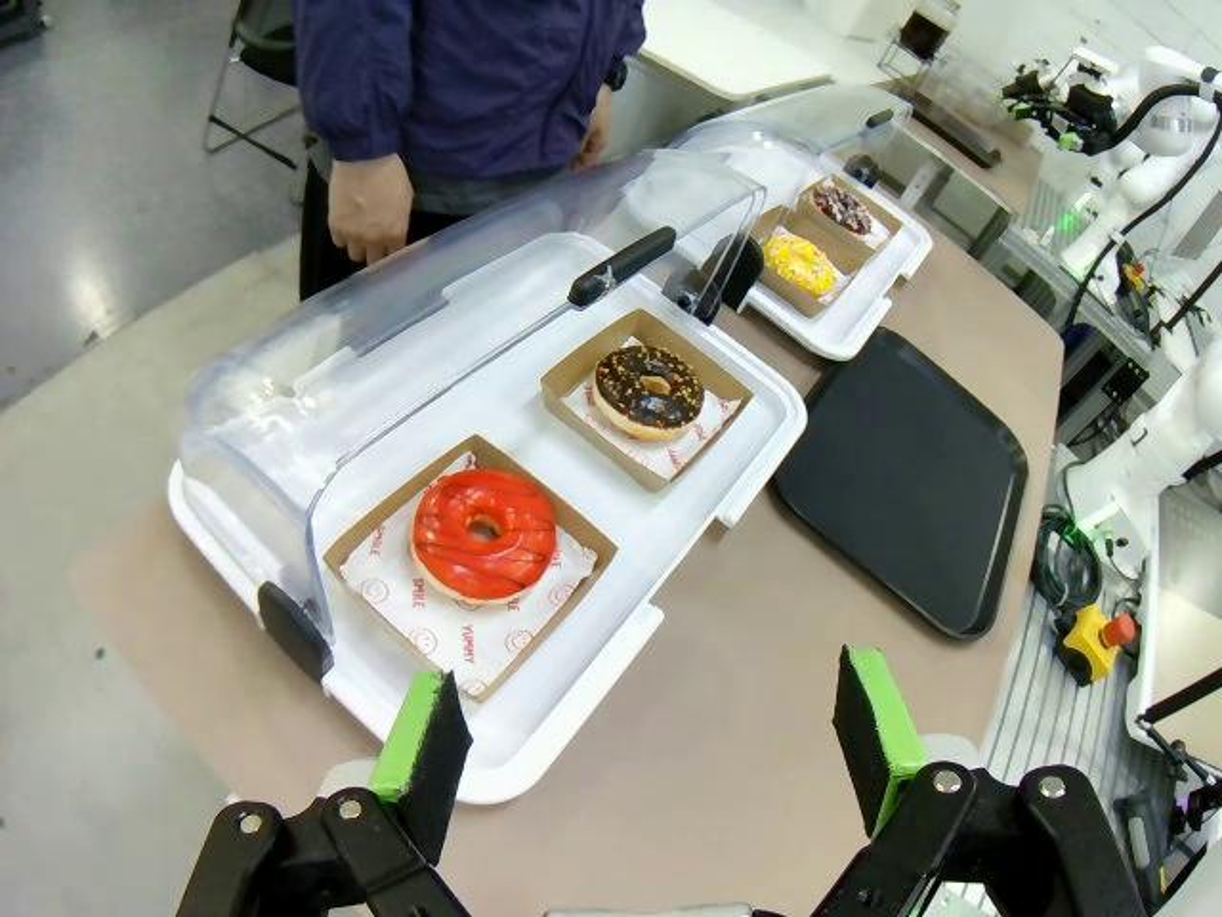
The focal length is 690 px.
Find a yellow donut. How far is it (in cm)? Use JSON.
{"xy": [791, 256], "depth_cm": 73.8}
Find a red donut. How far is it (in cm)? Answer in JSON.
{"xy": [485, 524], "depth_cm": 44.3}
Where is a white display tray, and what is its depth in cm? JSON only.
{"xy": [527, 721], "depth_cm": 40.1}
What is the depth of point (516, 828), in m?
0.371
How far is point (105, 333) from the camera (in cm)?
135.1
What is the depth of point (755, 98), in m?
1.182
